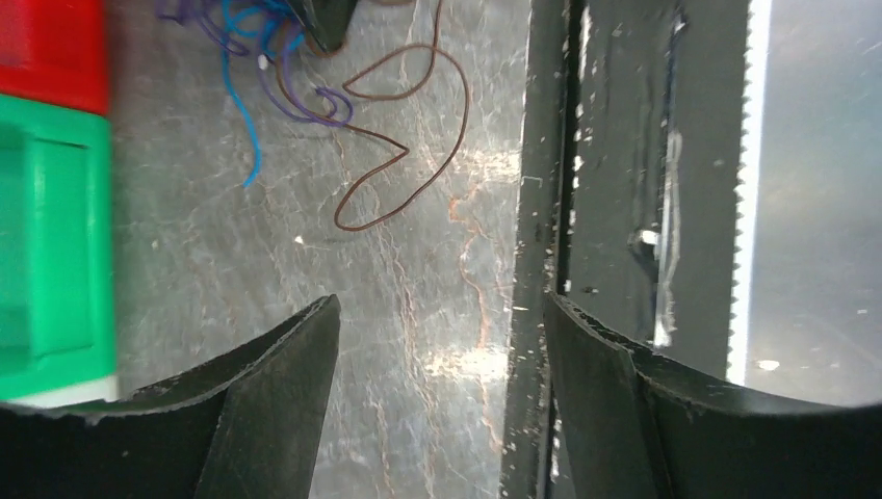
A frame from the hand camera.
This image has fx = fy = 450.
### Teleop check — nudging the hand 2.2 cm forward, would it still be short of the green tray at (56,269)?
yes

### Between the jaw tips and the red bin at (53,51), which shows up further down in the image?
the jaw tips

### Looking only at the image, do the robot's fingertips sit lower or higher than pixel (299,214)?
lower

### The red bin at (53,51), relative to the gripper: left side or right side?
left

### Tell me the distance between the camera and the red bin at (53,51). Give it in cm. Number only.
18.9

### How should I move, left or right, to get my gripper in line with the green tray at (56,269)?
left

